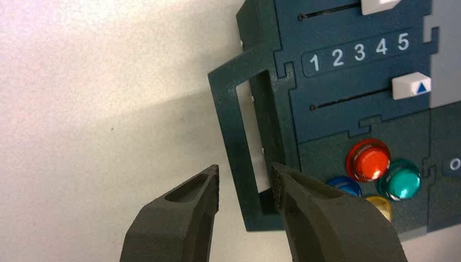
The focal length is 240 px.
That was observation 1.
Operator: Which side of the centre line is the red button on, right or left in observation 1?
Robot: right
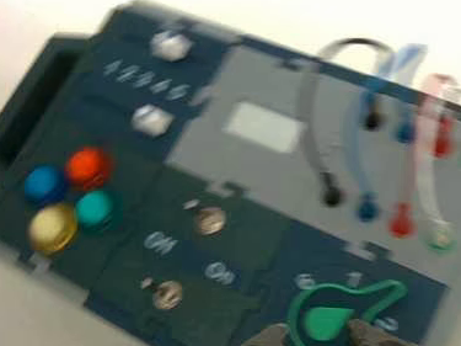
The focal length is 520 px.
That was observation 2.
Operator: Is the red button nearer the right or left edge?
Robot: left
